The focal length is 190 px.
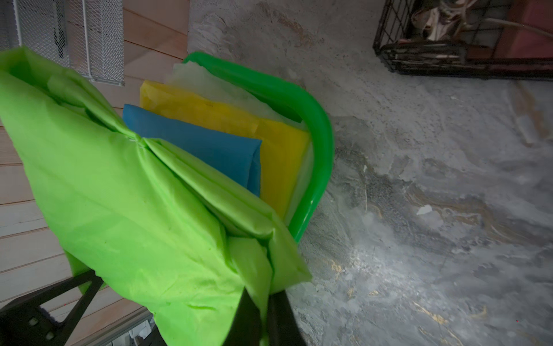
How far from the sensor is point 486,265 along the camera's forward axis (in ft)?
0.530

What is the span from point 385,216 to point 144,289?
9.12 inches

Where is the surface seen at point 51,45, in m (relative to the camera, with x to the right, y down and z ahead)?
(-0.348, -0.189, 0.310)

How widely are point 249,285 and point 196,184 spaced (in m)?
0.046

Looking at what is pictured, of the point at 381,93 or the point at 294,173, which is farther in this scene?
the point at 381,93

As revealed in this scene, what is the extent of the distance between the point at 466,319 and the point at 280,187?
7.87 inches

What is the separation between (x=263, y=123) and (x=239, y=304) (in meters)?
0.134

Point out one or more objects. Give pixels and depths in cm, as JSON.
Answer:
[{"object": "raincoat", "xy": [135, 224], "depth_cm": 12.0}, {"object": "pale sheet", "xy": [223, 86], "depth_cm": 21.6}, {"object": "basket", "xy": [321, 126], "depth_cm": 15.0}]

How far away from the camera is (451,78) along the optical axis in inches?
6.47

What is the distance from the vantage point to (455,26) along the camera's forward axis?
146 millimetres

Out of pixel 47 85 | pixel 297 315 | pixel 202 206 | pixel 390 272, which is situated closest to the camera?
pixel 202 206

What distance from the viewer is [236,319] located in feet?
0.216

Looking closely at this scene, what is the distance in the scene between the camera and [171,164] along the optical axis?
0.303ft

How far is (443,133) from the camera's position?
6.75 inches

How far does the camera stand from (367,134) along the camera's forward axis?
21.1 cm

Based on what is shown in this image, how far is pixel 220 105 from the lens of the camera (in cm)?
19.3

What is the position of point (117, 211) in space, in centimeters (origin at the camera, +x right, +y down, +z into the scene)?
(-9.6, 2.4, 12.3)
